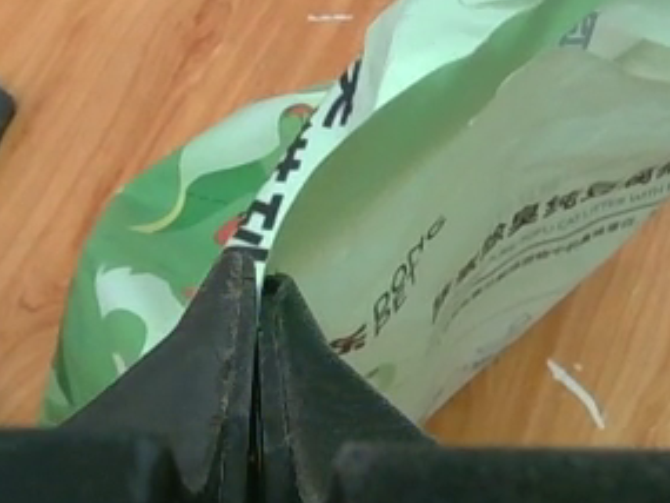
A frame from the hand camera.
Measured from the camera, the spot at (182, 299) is 11.6 inches away.
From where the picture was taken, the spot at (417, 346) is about 10.3 inches away.
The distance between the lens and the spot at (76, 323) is 12.6 inches.
